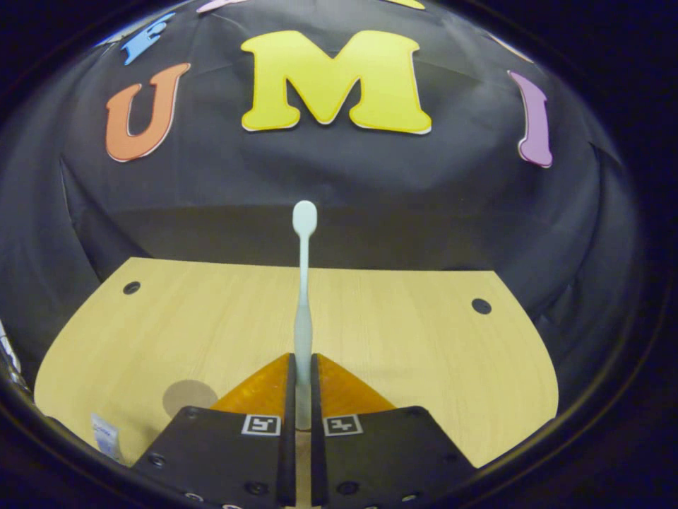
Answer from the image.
Operator: Which is closer to the camera if you compare pixel (159, 281) and pixel (342, 402)? Return JSON.
Robot: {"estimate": "pixel (342, 402)"}
Operator: Is it more than 18 centimeters from the camera to pixel (410, 332)? Return JSON.
Robot: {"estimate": true}
Operator: In this picture, how far from the camera is pixel (455, 363) (cm)? Return JSON.
Robot: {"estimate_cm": 31.9}
Operator: Depth of pixel (388, 245) from the viewer (cm)? Return JSON.
Robot: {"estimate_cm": 50.6}
Operator: Estimate the camera's range to pixel (327, 261). Measure in cm. Return JSON.
Robot: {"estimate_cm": 54.3}
